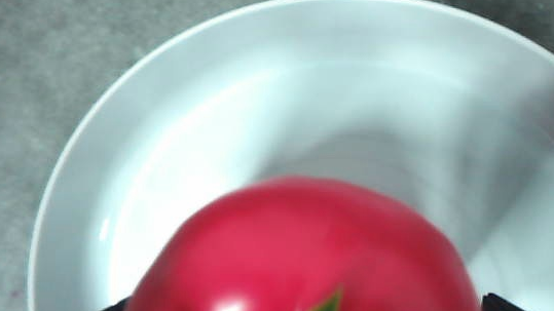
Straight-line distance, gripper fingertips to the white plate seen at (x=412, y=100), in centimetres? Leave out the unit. 6.4
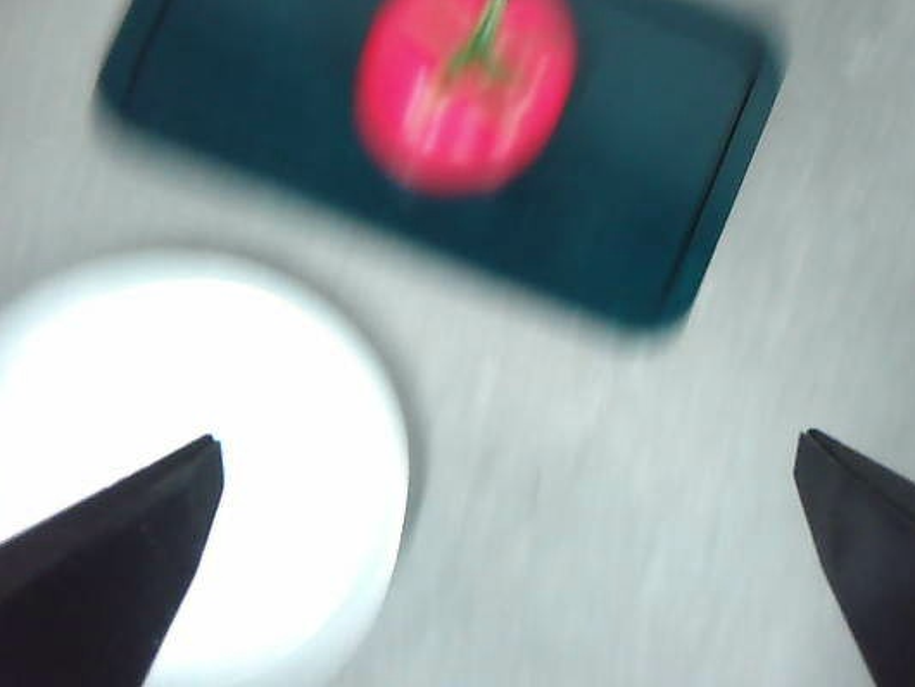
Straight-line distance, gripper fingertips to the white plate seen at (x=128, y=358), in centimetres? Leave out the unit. 25.1
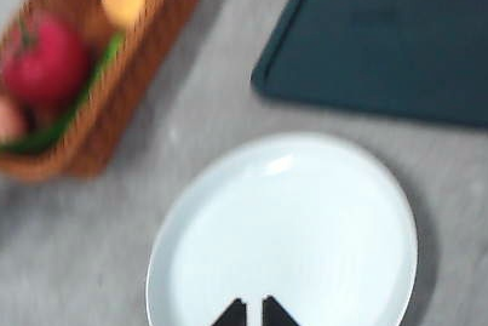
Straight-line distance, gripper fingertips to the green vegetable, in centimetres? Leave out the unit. 41.0
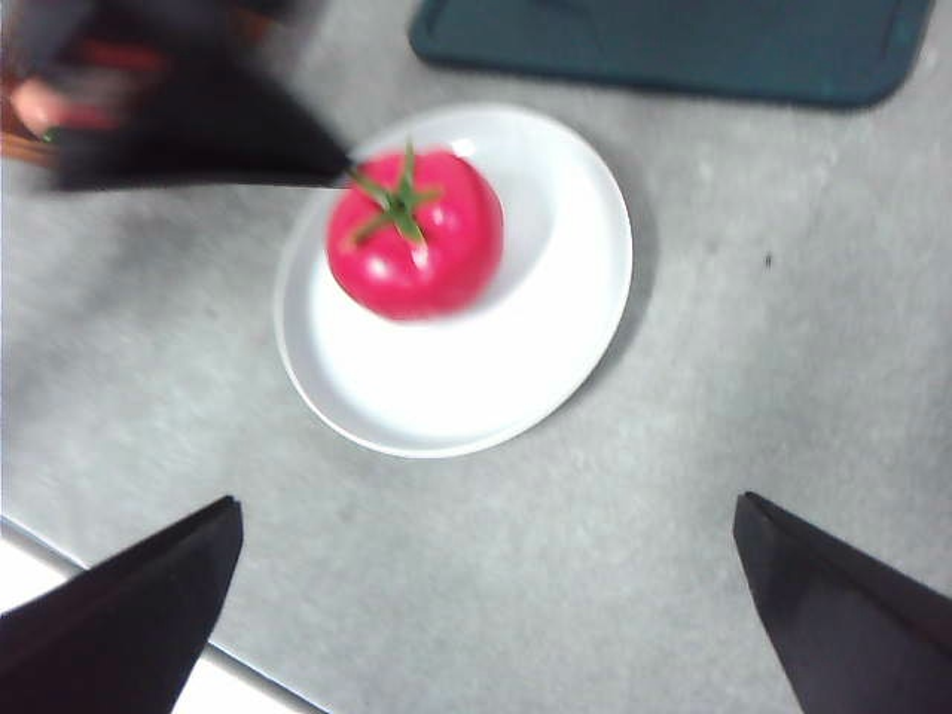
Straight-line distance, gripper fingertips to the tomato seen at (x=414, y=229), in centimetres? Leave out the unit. 19.0
